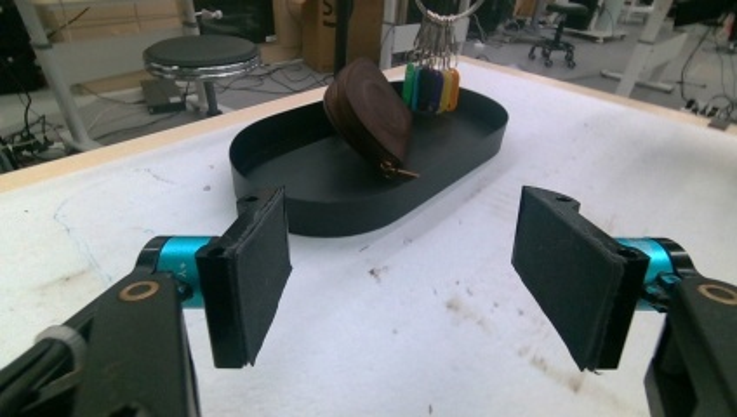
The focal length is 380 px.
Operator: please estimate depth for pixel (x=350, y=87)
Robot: around 29.8 cm
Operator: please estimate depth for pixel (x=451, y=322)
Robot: around 20.5 cm
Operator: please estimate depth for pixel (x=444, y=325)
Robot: around 20.3 cm
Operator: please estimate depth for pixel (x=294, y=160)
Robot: around 33.6 cm
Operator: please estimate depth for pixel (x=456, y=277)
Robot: around 23.3 cm
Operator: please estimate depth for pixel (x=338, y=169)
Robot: around 32.9 cm
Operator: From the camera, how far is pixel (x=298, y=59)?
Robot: around 272.9 cm
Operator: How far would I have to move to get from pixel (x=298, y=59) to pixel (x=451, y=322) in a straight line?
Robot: around 282.0 cm
